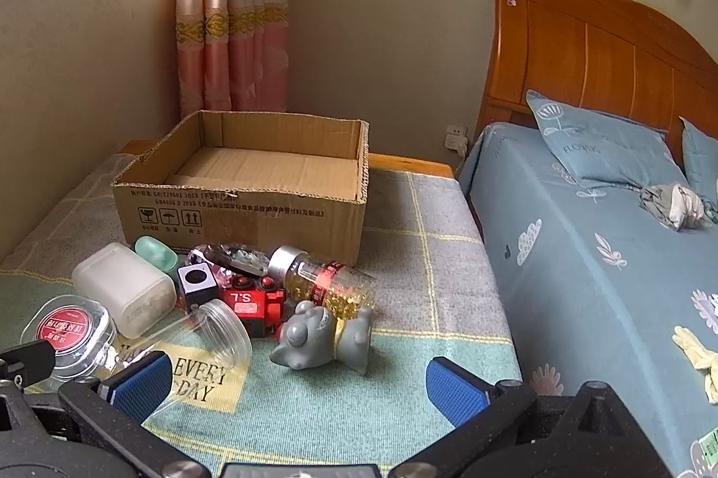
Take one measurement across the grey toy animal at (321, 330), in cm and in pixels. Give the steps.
Real size ~ 4.4 cm
Edge pixels: (318, 366), (324, 307)
Size in the image = sqrt((324 - 318)**2 + (366 - 307)**2) = 59 px
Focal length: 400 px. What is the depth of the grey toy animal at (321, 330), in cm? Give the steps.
Depth = focal length * real size / size in the image = 400 * 4.4 / 59 = 29.8 cm
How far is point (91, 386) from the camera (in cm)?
8.7
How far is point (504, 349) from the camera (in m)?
0.32
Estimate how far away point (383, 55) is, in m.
1.27
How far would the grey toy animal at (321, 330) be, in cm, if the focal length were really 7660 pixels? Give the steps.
Depth = focal length * real size / size in the image = 7660 * 4.4 / 59 = 571.3 cm
